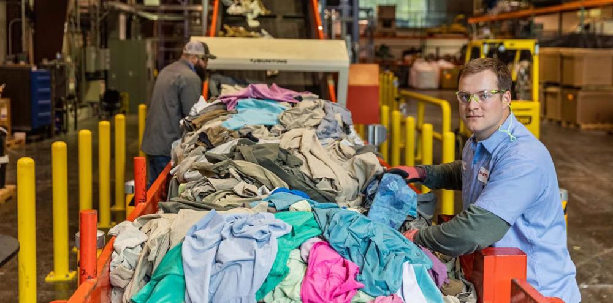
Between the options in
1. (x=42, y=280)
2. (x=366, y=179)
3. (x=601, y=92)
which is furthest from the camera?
(x=601, y=92)

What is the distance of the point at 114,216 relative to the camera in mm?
7754

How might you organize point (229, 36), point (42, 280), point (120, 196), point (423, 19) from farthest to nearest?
point (423, 19)
point (229, 36)
point (120, 196)
point (42, 280)

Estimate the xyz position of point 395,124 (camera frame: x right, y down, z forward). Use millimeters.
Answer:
(1015, -307, 8188)

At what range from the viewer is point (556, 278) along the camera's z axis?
297 cm

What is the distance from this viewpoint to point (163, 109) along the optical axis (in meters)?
6.94

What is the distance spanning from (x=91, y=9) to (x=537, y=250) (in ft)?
52.4

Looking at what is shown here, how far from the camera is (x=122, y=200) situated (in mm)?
7836

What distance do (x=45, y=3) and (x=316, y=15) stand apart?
7532 millimetres

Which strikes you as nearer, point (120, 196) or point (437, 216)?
point (437, 216)

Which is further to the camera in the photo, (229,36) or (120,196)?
(229,36)

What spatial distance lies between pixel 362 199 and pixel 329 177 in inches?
8.8

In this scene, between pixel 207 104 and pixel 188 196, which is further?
pixel 207 104

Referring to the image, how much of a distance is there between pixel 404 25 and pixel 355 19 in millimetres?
23632

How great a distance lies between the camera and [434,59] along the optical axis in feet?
104

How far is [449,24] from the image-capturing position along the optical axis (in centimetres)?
3672

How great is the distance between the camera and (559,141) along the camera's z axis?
1439cm

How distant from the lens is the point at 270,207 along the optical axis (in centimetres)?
339

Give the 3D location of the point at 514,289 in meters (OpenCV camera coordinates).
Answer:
(0.76, 0.51, 2.64)

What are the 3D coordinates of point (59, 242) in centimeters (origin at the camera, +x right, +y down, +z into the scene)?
(-194, 71, 565)

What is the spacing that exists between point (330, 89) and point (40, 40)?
9108 millimetres

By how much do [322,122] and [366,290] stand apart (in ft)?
8.82

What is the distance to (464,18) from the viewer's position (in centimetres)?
3609
